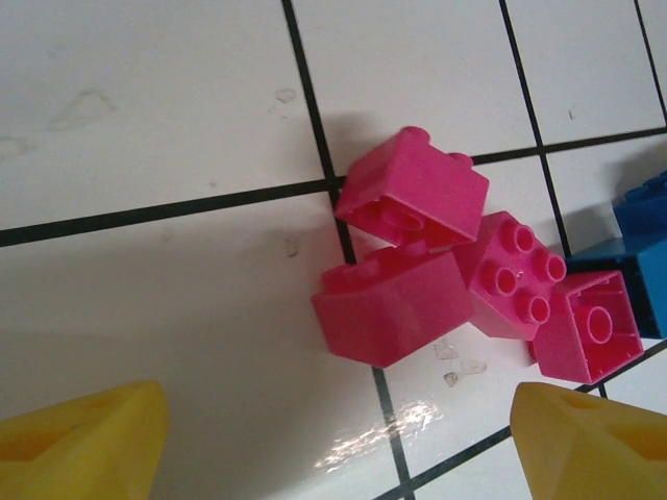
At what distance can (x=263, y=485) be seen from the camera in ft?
0.372

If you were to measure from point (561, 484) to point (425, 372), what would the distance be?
6.4cm

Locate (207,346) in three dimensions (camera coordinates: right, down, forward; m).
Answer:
(-0.034, 0.026, 0.112)

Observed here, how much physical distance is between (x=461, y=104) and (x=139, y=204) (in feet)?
0.396

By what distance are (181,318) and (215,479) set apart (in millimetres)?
44

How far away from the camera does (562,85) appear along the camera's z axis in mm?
183

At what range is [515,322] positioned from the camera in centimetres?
13.2

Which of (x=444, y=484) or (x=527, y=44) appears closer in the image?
(x=444, y=484)

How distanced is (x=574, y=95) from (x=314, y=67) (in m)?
0.128

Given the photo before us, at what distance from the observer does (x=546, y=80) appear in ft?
0.589

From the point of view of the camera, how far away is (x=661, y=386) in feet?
0.613

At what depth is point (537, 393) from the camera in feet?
0.274

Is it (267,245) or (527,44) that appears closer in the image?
(267,245)

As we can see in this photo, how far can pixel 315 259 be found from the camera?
12.7 cm

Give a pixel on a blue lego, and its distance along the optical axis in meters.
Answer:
(641, 223), 0.179 meters

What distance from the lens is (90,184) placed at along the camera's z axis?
0.105 metres

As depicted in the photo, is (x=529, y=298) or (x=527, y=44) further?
(x=527, y=44)

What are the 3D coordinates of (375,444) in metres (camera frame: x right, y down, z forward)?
(0.014, 0.060, 0.128)
